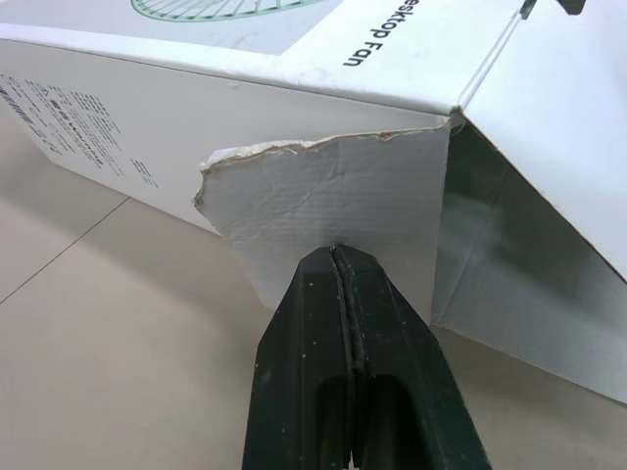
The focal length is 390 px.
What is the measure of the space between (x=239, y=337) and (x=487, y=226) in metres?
0.104

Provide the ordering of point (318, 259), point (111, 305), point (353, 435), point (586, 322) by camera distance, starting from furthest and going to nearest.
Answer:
1. point (111, 305)
2. point (586, 322)
3. point (318, 259)
4. point (353, 435)

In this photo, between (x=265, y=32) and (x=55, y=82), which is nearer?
(x=265, y=32)

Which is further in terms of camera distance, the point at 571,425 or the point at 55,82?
the point at 55,82

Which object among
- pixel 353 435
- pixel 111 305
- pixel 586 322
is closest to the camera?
pixel 353 435

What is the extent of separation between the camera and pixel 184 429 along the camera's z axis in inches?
4.61

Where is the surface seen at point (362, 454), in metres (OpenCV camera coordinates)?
(0.008, 0.036, 0.063)

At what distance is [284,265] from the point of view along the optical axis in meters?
0.113

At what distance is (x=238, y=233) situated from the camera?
0.103m

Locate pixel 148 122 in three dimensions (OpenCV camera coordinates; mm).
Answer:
(-58, -39, 134)

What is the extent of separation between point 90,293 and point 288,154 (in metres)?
0.125

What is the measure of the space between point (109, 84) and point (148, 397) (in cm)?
10.6

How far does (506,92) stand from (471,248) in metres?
0.079

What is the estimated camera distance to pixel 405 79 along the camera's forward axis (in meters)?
0.078

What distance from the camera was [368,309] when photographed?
0.070 m

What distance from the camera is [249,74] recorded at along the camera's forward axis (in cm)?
9.3

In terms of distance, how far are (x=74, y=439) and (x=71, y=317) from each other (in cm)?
5.0

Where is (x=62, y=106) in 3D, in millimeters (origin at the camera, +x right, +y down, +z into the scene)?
(-109, -55, 164)

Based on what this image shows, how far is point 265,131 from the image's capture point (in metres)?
0.103

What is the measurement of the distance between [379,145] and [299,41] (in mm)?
42

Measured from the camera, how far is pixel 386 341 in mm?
63

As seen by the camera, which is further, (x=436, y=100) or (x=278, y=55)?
(x=278, y=55)

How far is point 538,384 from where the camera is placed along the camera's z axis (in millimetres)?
110
